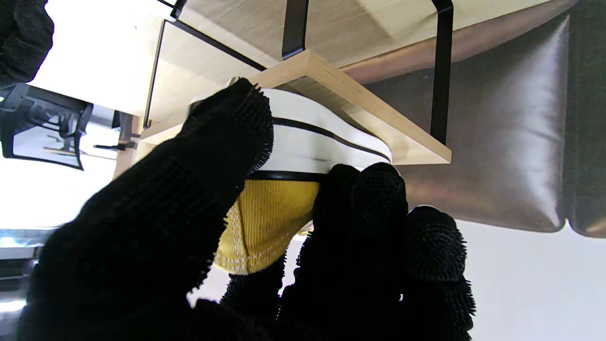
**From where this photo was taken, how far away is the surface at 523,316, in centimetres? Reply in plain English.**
The z-distance from the camera to the surface at 523,316 is 20.8 cm.

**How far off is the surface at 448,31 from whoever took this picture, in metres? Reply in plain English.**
The depth of the surface at 448,31 is 0.250 m.

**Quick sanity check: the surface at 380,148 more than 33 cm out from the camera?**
Nope.

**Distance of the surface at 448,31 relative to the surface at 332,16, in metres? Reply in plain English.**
Going straight from the surface at 332,16 to the surface at 448,31 covers 0.123 m.

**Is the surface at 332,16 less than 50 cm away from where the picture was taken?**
Yep.

